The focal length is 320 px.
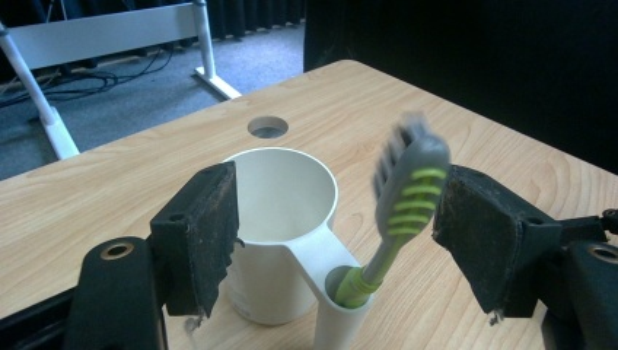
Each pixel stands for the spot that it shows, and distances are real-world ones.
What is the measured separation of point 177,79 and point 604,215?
1.937 m

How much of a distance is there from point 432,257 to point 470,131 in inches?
8.77

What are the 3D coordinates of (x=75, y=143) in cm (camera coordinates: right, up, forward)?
(-99.3, 13.5, 133.2)

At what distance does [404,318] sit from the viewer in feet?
0.735

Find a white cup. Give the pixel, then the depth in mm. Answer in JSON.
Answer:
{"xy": [282, 225], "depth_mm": 230}

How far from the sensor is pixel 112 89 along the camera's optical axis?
5.513 feet

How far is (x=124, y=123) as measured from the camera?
1467 millimetres

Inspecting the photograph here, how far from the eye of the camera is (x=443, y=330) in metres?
0.220

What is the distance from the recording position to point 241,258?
15.9 cm

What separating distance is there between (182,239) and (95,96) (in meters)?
1.935

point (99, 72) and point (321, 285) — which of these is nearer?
point (321, 285)

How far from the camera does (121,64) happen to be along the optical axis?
190.1cm

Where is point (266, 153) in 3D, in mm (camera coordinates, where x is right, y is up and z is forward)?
(-27, 14, 200)

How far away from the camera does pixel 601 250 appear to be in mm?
64

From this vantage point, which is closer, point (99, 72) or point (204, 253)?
point (204, 253)

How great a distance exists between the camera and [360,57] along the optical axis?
143.9 cm

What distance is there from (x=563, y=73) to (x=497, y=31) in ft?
0.780
